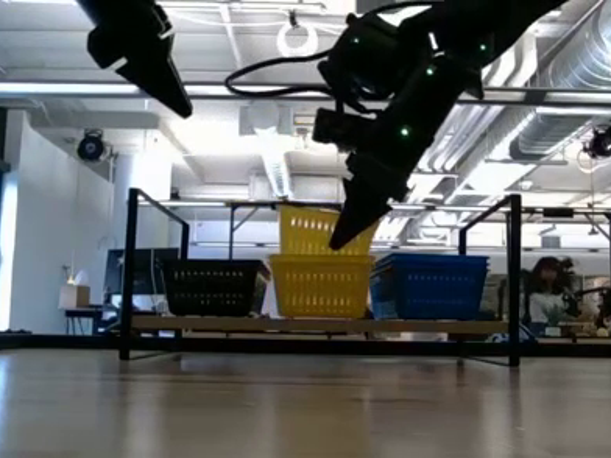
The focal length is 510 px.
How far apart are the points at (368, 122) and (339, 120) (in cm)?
3.5
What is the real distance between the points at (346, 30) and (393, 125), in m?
0.11
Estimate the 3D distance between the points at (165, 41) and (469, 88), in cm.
28.4
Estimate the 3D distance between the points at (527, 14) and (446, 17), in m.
0.08
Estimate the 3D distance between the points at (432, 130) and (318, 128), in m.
0.11
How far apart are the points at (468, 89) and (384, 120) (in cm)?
8.6
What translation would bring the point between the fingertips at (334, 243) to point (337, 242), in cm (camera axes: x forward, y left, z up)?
-0.6, -0.3, 0.1
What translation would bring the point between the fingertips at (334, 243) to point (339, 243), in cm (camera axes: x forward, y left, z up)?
-0.6, -0.5, 0.0
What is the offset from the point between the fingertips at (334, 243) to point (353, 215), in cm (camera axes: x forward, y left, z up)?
-2.2, -1.9, 2.8
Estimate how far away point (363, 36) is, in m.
0.51
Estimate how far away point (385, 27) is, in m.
0.52
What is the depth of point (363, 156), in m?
0.44
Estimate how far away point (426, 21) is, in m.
0.47
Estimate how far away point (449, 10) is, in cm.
46.5
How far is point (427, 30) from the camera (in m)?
0.48
